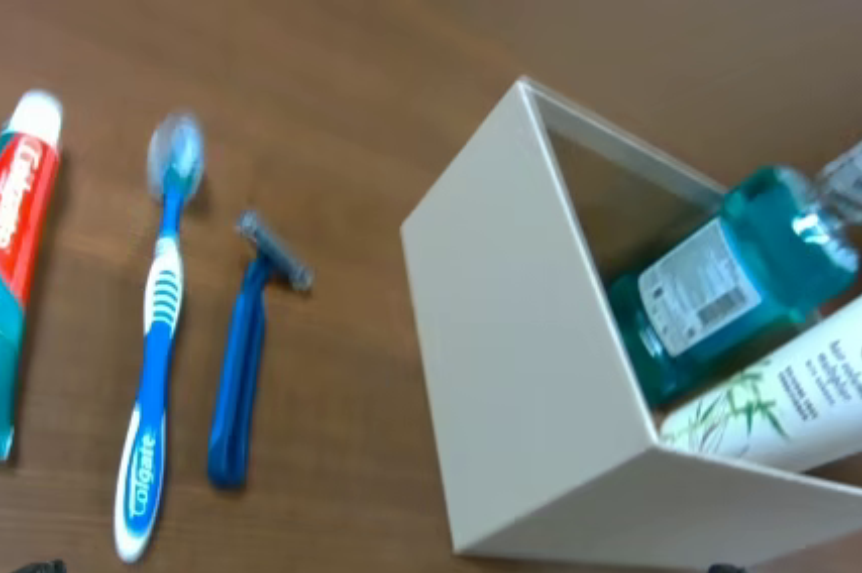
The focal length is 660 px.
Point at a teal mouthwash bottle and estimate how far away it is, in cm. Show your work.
Pixel: (733, 289)
Edge pixels: (724, 201), (810, 312)
Size in pixels = √((810 - 724)² + (312 - 201)²) = 140 px
Physical size ≈ 7.3 cm
Depth = focal length × physical size / size in pixels = 660 × 7.3 / 140 = 34.4 cm
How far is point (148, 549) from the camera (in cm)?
20.3
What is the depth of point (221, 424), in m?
0.23
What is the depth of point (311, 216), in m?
0.33
